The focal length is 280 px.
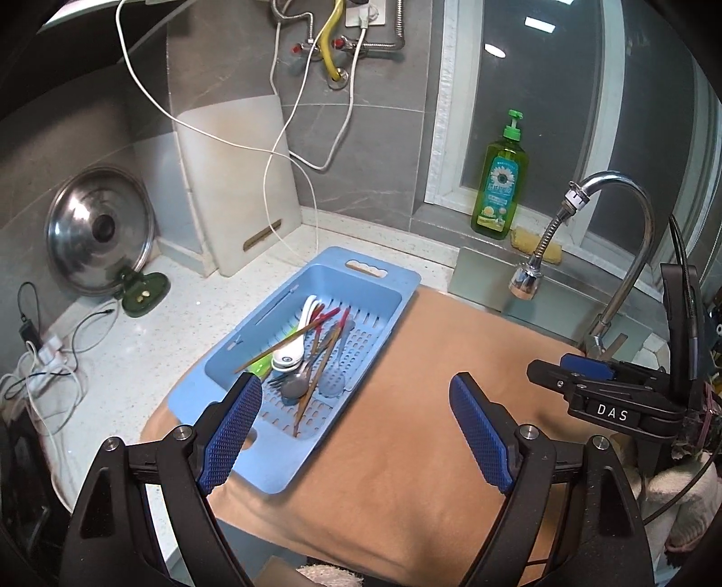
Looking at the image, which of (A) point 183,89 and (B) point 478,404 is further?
(A) point 183,89

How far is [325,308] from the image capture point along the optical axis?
19.13 inches

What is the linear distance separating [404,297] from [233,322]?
0.300m

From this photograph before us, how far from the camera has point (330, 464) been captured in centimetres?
29.1

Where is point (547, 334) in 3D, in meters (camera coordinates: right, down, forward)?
(0.388, 0.069, 0.468)

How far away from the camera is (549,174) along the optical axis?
483mm

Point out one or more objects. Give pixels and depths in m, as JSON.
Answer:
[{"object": "metal spoon", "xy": [296, 386], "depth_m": 0.357}, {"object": "white counter", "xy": [149, 343], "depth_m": 0.415}, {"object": "blue drain basket", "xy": [384, 282], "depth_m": 0.431}]

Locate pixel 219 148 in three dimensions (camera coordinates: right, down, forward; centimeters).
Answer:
(-25.7, -28.6, 42.5)

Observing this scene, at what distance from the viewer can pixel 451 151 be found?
0.562 m

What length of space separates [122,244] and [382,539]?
2.415 ft

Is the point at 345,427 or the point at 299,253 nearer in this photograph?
the point at 345,427

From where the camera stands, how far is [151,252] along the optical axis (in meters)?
0.575

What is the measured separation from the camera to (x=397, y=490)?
26.9 cm

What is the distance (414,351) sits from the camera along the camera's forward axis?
1.388 ft

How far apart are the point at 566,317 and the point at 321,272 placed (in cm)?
47.9

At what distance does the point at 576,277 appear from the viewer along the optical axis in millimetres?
473

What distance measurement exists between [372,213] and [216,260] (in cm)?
36.3

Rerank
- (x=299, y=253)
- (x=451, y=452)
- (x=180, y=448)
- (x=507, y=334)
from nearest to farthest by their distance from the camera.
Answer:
(x=180, y=448) < (x=451, y=452) < (x=507, y=334) < (x=299, y=253)
